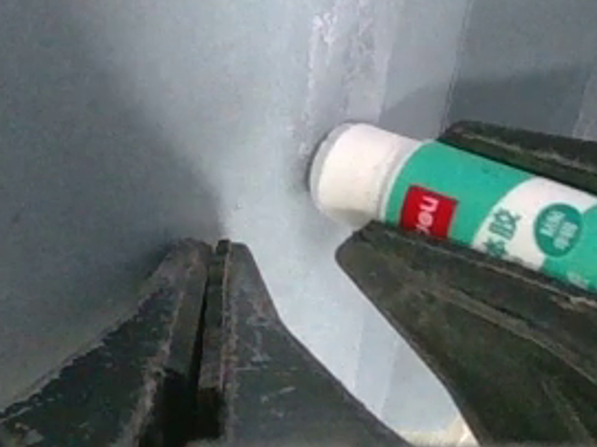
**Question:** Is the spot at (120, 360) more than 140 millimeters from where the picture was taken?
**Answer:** No.

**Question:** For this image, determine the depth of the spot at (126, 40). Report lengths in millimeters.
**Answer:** 120 millimeters from the camera.

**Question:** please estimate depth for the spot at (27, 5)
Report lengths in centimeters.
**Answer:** Around 10.6 centimeters.

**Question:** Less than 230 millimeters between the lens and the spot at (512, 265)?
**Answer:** Yes.

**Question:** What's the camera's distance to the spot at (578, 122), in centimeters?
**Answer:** That's 24.9 centimeters.

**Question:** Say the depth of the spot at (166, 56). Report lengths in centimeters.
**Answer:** Depth: 12.7 centimeters.

